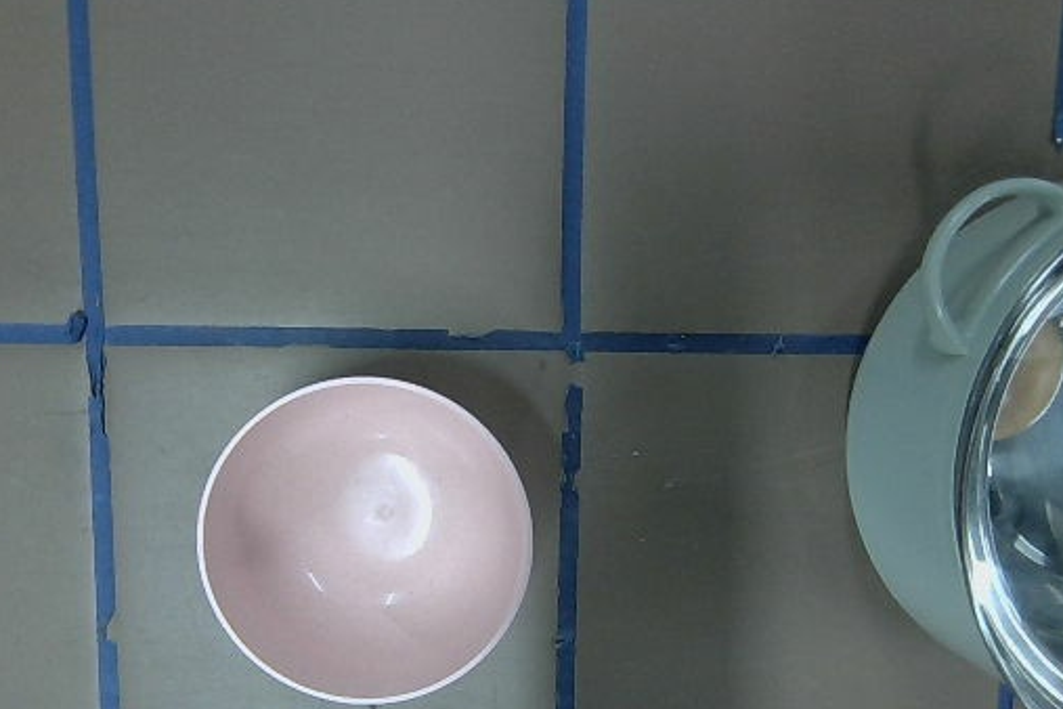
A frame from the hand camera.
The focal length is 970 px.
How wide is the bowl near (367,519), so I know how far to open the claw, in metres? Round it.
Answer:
About 0.15 m across.
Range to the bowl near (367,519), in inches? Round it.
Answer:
The bowl near (367,519) sits about 19 in away.
